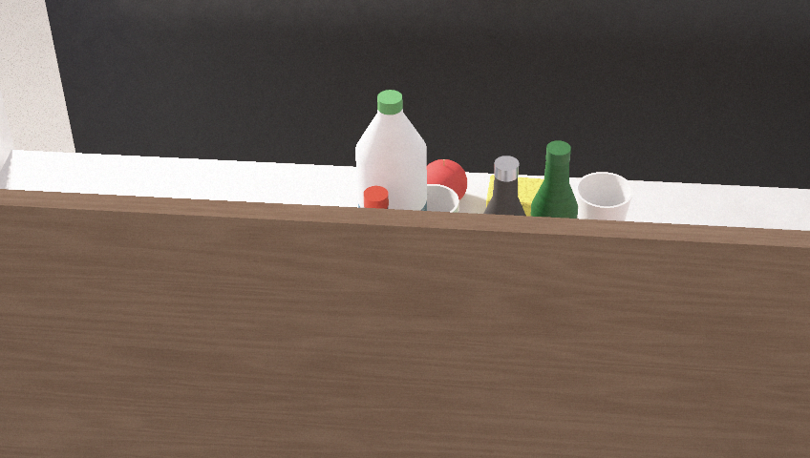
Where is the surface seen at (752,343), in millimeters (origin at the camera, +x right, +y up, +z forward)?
(276, -91, 1142)

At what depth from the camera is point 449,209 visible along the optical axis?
195.4 cm

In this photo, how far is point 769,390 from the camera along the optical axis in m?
1.175

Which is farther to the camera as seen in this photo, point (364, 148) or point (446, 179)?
point (446, 179)

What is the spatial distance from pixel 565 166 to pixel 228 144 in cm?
88.2

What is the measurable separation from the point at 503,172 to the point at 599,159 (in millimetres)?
731

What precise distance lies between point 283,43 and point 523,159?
1.497 ft

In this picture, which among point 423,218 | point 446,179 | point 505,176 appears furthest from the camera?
point 446,179

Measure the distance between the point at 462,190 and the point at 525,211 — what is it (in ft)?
0.310

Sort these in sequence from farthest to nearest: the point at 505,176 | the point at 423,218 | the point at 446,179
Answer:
the point at 446,179, the point at 505,176, the point at 423,218

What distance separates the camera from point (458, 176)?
2.022 metres

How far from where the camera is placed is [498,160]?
69.27 inches

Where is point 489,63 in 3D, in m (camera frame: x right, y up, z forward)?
(0.138, 0.270, 2.340)

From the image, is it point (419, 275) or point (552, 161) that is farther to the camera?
point (552, 161)

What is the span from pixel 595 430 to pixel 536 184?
2.758ft

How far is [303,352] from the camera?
1199 millimetres

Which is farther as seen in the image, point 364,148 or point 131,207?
point 364,148

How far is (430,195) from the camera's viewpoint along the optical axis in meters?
1.951

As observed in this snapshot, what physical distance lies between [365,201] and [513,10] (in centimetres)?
67.8

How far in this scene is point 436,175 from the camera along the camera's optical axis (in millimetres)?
2019

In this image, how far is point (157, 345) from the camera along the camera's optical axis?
1.211m

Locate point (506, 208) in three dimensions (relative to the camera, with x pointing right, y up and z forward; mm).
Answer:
(126, 25, 1779)

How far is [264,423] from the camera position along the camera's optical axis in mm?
1262
